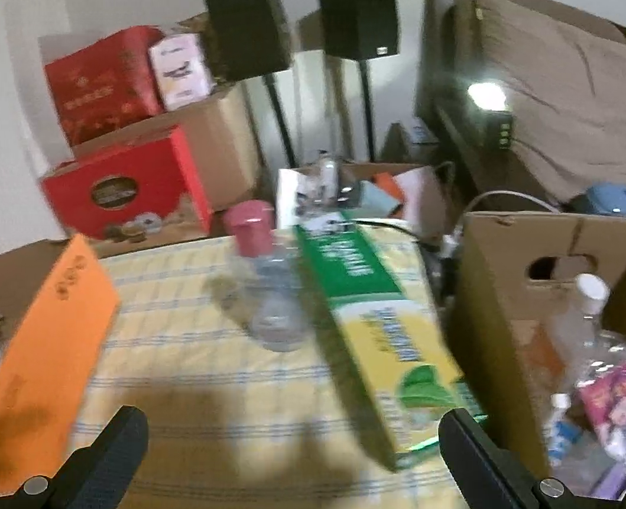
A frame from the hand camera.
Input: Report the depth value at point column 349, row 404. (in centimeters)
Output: 23.9
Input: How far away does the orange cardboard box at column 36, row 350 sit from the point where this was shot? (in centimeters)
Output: 21.4
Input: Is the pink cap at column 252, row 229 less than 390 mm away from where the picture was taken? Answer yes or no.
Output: Yes.
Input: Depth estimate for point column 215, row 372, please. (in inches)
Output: 10.8
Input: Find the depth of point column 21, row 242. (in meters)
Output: 0.502
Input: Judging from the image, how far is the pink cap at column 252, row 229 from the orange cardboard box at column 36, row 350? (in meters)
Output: 0.194
